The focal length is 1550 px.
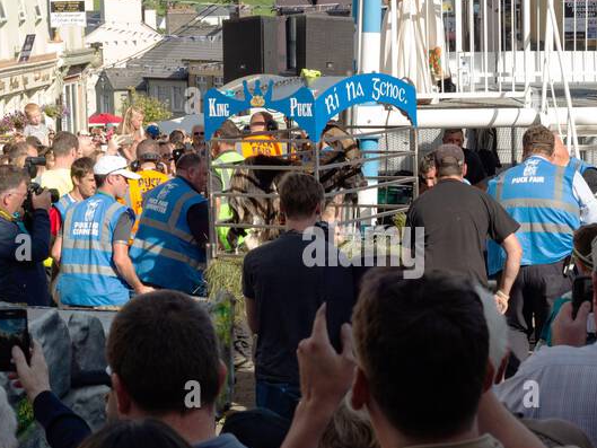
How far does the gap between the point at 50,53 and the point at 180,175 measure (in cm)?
4585

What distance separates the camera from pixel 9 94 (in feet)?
160

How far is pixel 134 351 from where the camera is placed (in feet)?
10.8

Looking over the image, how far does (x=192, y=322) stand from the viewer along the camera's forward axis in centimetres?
334

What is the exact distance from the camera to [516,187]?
943 centimetres

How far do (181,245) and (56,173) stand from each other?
3376mm

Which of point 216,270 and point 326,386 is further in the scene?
point 216,270

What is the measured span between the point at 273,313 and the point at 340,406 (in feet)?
12.0

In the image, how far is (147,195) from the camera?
9.50m

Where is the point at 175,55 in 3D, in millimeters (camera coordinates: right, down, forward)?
(-6183, -8456, 78969)

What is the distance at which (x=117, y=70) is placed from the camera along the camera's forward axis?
76525 millimetres

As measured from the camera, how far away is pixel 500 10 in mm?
13790

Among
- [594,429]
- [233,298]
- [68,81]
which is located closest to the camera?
[594,429]

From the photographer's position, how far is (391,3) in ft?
45.3

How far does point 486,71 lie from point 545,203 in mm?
5209

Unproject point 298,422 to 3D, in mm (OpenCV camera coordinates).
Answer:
(0, 392, 3046)

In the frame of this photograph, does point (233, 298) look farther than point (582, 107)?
No

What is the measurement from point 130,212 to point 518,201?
2.35 meters

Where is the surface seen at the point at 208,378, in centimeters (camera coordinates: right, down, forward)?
(-20, 33, 335)

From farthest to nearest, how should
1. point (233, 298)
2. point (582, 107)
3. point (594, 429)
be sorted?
point (582, 107) → point (233, 298) → point (594, 429)

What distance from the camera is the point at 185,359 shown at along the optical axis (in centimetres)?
328

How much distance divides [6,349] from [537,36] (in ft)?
34.6

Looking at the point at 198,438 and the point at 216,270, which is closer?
the point at 198,438
